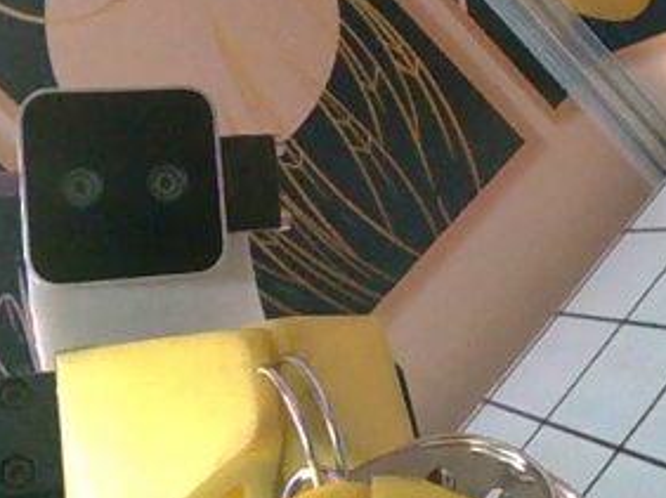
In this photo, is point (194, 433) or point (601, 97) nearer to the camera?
point (194, 433)

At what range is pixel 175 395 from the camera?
12.0 cm

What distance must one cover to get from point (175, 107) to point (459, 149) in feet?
2.23

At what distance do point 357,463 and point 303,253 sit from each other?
0.71 m

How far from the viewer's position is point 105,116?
199 mm

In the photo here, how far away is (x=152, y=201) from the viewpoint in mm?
201

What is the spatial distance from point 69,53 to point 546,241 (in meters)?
0.46

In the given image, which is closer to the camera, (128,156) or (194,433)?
(194,433)

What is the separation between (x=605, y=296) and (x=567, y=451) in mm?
172

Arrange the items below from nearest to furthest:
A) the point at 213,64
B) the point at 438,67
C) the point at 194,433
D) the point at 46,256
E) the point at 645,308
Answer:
the point at 194,433 < the point at 46,256 < the point at 645,308 < the point at 213,64 < the point at 438,67

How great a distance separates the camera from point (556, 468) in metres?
0.64

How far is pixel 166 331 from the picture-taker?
0.20 meters

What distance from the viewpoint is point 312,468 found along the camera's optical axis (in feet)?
0.36

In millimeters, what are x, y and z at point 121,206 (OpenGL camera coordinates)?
(-45, 9, -199)

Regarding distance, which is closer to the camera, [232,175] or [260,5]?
[232,175]

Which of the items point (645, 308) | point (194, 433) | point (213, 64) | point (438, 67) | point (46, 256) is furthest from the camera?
point (438, 67)

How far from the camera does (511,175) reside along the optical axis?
2.863ft

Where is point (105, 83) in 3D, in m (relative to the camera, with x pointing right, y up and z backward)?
(-0.191, 0.139, -0.780)

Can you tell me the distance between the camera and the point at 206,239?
203mm

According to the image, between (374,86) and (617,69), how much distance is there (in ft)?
0.77

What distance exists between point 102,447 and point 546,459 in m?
0.58

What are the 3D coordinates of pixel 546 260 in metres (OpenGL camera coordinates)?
(0.201, -0.010, -0.876)

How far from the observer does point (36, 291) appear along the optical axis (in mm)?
199
